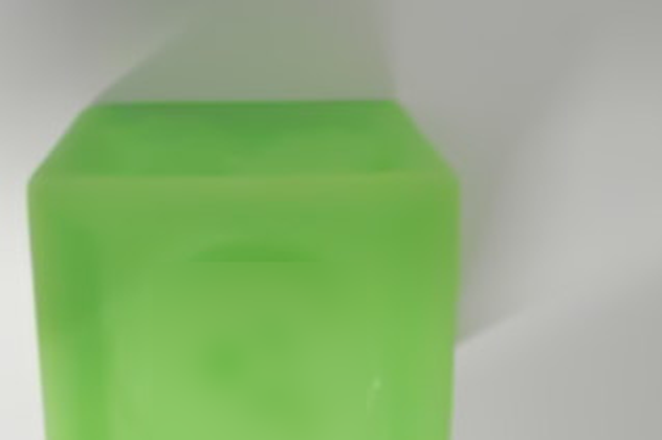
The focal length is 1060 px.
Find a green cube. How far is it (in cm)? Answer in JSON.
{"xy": [244, 260], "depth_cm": 13.4}
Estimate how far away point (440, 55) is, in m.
0.178
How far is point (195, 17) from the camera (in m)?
0.177
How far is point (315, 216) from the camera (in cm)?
13.2
